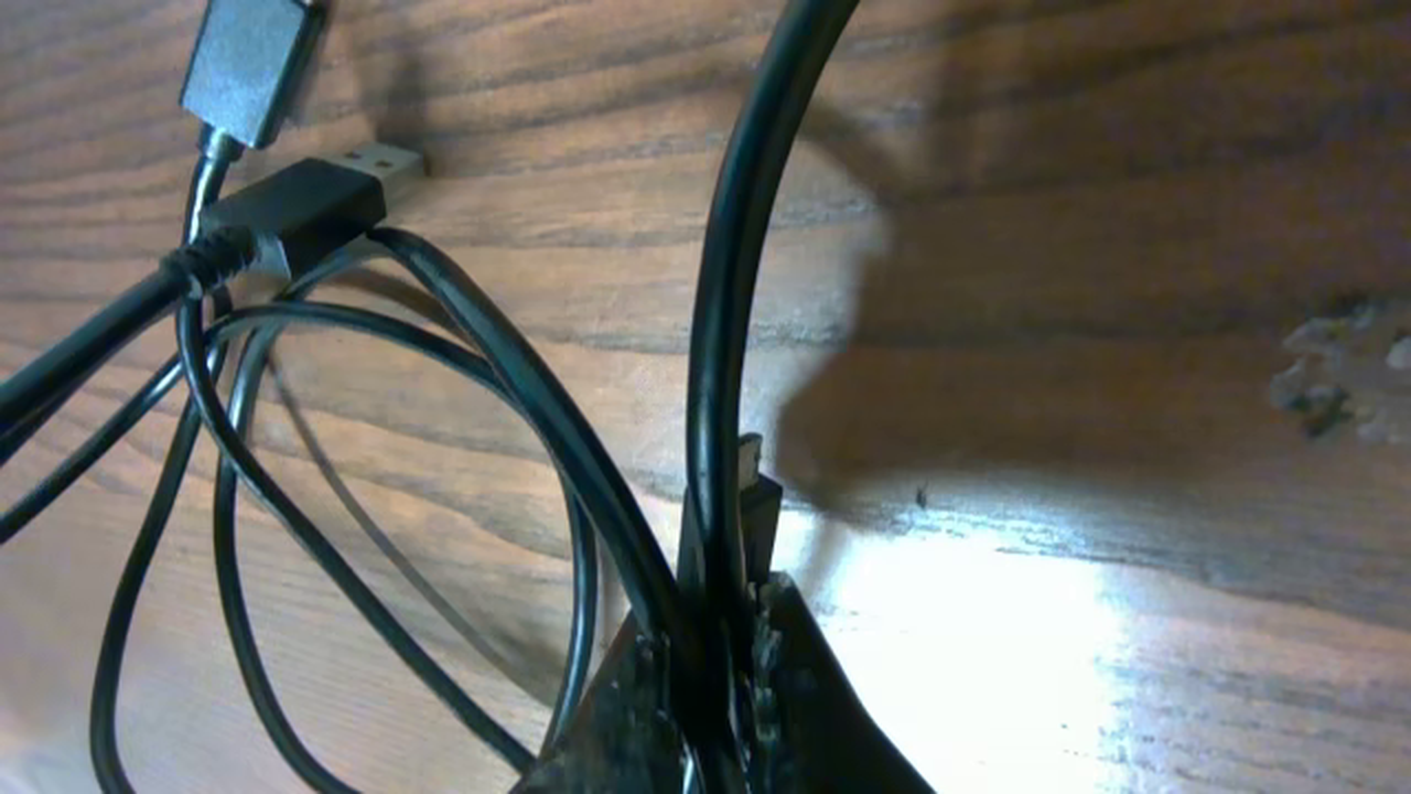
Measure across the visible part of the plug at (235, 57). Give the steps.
True size ≈ 1.9 cm
Edge pixels: (194, 44), (303, 80)
Apparent size = √((303 - 194)² + (80 - 44)²) = 115 px
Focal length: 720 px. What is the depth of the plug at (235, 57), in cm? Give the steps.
Depth = focal length × true size / apparent size = 720 × 1.9 / 115 = 11.9 cm
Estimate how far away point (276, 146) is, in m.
0.14
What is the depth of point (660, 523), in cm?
12.5
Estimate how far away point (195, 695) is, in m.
0.26
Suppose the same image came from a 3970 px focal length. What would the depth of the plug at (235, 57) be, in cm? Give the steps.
Depth = focal length × true size / apparent size = 3970 × 1.9 / 115 = 65.6 cm
